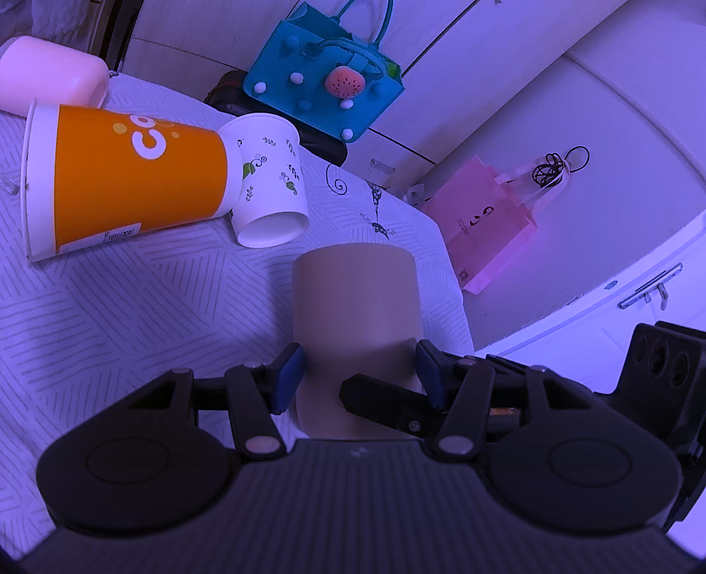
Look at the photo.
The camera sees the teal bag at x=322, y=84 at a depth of 0.598m.
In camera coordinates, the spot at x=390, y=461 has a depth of 0.056m.
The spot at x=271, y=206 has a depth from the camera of 0.201m.
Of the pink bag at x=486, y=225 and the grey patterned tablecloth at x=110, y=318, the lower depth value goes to the grey patterned tablecloth.
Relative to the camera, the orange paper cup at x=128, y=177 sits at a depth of 0.129m.
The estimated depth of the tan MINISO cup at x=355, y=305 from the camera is 0.155m.
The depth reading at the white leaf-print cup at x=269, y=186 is 0.204m.
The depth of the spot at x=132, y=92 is 0.217m.
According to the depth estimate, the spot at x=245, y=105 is 0.608m from the camera.
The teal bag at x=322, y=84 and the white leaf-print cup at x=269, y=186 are 0.515m apart.
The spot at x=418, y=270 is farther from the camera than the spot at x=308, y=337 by 0.206m.
